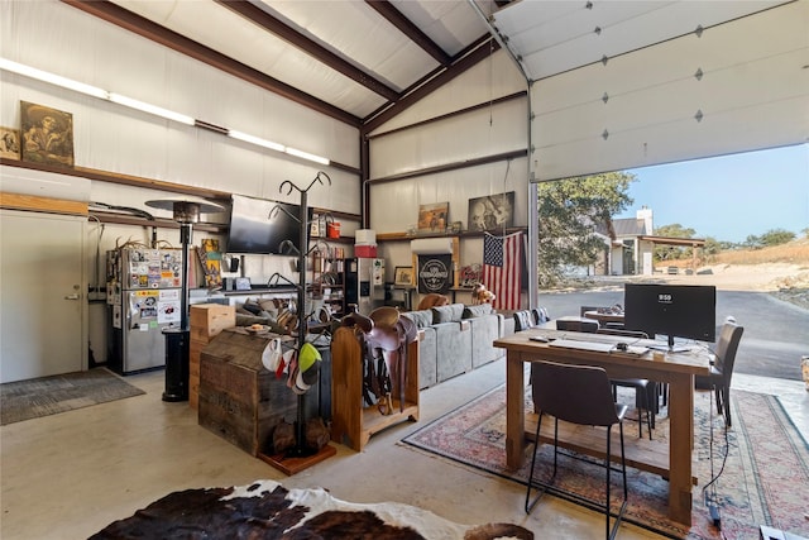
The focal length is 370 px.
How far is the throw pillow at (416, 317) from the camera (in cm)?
468.4
